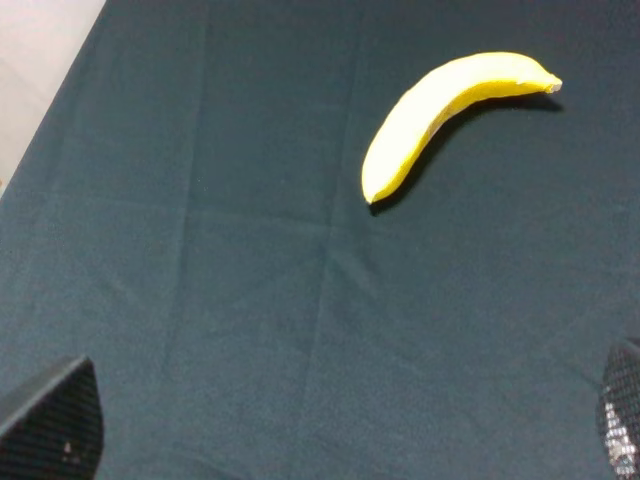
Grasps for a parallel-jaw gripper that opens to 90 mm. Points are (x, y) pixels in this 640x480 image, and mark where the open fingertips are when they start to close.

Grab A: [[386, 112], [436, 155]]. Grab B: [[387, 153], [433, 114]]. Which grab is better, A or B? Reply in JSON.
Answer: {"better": "A", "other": "too_narrow"}

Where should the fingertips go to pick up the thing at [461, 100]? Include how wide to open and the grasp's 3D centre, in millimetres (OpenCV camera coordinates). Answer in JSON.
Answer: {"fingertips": [[414, 74], [468, 146]], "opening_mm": 82, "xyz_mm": [95, -99, 474]}

